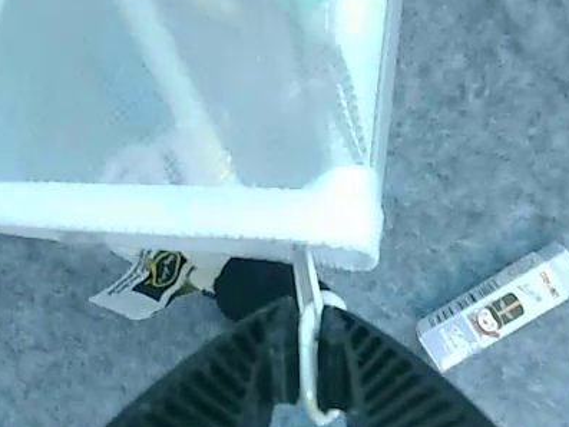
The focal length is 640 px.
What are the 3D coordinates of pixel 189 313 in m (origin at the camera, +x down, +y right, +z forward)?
(0.036, -0.034, 0.241)

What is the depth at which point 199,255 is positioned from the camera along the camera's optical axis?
0.768 ft

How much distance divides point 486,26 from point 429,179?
5.7 cm

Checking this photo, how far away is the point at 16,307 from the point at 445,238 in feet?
0.51

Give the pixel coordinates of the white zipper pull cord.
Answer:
[308,351]

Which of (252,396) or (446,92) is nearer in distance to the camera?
(252,396)

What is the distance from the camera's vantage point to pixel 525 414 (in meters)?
0.24

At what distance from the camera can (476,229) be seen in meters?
0.23

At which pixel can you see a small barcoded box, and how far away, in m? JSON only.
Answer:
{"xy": [503, 305], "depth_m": 0.216}

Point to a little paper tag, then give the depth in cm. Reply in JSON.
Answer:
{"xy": [151, 271], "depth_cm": 23.8}

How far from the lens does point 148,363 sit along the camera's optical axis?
24.5 centimetres

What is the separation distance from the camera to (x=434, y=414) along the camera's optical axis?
94 millimetres

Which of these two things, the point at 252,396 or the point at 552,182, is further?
the point at 552,182

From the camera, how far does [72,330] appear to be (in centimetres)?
24.5

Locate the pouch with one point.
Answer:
(165,65)

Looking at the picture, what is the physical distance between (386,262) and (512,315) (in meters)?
0.05

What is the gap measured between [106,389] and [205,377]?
0.516ft

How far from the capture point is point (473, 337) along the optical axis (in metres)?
0.22

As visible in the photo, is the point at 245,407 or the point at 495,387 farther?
the point at 495,387

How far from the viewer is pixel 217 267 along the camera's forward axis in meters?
0.23

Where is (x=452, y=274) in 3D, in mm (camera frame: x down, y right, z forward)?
(22, 61, 231)
